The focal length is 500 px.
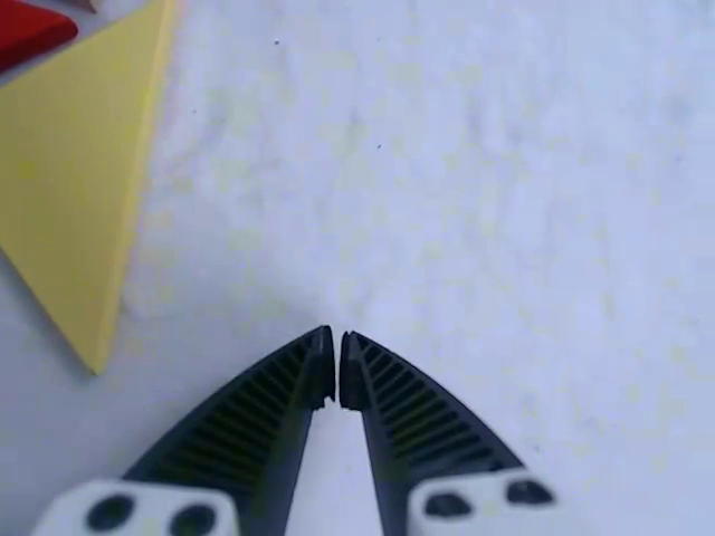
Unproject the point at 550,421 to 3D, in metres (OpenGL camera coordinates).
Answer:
(0.053, -0.045, -0.148)

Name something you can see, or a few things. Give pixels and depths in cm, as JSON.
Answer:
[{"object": "yellow triangle", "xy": [73, 180], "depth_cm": 12.1}]

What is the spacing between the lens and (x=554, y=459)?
0.485ft

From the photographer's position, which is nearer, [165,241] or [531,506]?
[531,506]

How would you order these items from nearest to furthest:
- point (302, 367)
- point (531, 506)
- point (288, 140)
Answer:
point (531, 506), point (302, 367), point (288, 140)

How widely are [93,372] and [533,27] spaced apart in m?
0.16

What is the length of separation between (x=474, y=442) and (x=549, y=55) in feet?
0.41

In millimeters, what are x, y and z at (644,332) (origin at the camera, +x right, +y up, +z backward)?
(85, -20, -156)

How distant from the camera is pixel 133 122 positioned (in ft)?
0.41

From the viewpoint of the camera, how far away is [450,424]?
9.4cm

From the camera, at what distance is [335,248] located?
0.460 feet

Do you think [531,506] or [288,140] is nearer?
[531,506]

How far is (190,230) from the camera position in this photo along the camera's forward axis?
0.13m

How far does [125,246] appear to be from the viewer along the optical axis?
125 millimetres

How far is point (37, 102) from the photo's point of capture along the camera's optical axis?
0.12 m

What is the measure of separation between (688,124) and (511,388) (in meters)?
0.10

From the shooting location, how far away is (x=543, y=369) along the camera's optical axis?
5.87 inches
